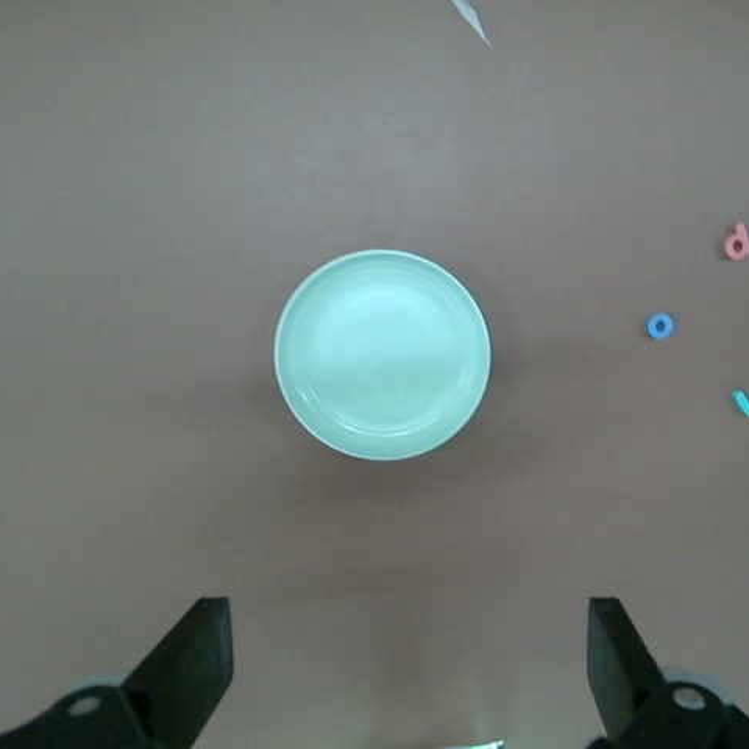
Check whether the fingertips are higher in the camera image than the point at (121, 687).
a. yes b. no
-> a
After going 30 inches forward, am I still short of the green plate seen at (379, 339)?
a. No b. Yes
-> a
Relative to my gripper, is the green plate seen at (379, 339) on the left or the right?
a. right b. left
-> b
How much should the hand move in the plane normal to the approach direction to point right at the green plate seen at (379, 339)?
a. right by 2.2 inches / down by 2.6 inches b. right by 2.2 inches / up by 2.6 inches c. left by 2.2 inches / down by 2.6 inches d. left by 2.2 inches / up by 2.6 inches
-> d
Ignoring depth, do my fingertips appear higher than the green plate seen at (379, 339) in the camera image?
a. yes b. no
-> b
